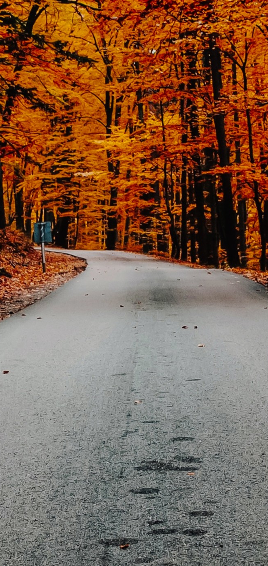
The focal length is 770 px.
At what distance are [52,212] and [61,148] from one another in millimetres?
9661

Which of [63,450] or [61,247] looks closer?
[63,450]

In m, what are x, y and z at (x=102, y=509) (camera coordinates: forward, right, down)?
(4.00, -0.15, 1.14)

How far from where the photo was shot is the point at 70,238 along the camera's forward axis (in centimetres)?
5812

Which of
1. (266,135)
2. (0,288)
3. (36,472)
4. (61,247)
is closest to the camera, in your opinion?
(36,472)

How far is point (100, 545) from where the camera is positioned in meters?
3.58

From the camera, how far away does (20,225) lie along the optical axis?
47.8 m

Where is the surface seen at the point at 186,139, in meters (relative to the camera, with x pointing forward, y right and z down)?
(27.77, 1.92, -5.31)

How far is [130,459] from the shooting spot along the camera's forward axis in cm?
472

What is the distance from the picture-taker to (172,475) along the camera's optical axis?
4417 mm

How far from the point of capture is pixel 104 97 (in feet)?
132

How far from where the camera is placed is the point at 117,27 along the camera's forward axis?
1243cm

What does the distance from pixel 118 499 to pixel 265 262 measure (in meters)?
27.4

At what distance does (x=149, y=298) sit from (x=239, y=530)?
10501 mm

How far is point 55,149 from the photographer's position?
38.0 m

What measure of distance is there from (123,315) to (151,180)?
24.5m

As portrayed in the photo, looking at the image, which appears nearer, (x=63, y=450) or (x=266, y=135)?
(x=63, y=450)

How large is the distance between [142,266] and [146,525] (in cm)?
2064

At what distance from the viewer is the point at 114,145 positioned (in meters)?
30.9

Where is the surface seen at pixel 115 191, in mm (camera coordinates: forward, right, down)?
(40596, -972, -4927)

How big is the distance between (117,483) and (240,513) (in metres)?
0.79

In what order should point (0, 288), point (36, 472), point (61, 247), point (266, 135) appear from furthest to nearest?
point (61, 247), point (266, 135), point (0, 288), point (36, 472)
